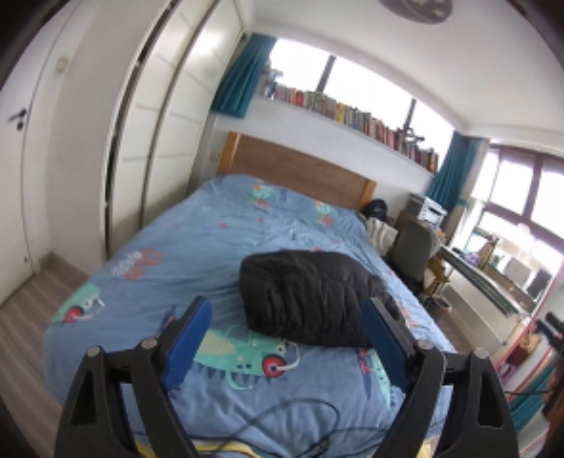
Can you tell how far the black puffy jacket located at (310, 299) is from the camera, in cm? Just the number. 53.6
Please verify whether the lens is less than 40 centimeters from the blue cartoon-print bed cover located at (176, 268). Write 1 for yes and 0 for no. 0
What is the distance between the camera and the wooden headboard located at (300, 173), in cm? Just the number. 202.7
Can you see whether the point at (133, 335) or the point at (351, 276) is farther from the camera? point at (351, 276)
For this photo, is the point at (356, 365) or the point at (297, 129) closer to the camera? point at (356, 365)
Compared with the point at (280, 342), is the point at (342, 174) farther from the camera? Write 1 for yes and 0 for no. 1
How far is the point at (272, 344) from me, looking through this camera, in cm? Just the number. 50.9
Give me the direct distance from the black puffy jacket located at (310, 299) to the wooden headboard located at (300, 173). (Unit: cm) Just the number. 169.3
